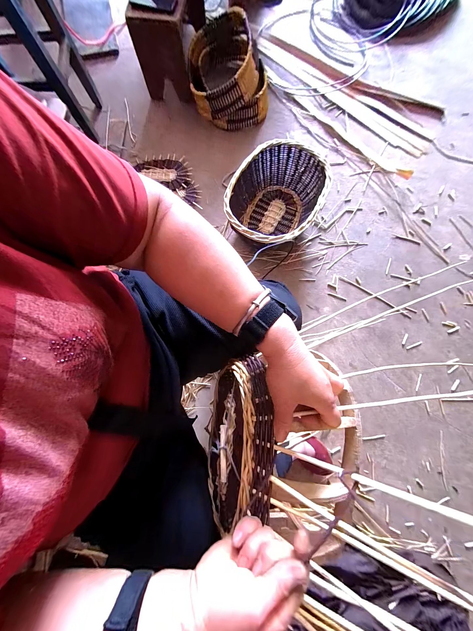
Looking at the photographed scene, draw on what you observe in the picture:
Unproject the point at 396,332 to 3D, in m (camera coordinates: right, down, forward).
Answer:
(0.627, 0.066, 0.852)

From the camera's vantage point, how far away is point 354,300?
875 millimetres

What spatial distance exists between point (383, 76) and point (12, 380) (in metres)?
1.80

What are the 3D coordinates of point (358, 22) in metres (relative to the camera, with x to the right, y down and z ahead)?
(0.659, -1.579, 1.176)

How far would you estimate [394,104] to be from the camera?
1065 millimetres

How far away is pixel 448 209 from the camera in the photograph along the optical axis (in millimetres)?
958

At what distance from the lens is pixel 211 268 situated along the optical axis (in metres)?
0.23

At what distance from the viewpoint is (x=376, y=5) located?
1.08 m

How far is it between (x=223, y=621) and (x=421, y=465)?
0.91 metres

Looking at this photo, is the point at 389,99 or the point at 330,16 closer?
the point at 389,99

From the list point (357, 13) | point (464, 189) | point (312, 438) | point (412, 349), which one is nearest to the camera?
point (312, 438)

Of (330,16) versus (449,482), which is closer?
(449,482)

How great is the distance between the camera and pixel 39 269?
0.15m

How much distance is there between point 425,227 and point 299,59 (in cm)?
100.3

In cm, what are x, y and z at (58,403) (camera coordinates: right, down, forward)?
(-13.7, 6.8, 16.8)

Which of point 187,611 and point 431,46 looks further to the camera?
point 431,46

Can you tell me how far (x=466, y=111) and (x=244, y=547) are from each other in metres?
1.86

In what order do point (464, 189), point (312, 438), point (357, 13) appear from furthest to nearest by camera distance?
point (357, 13), point (464, 189), point (312, 438)

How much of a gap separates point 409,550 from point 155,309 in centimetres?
110.7

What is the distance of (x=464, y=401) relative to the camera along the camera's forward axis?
2.652ft

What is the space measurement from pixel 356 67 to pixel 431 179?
73.1 centimetres

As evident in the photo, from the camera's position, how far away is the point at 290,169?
879 mm

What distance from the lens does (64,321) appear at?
6.67 inches
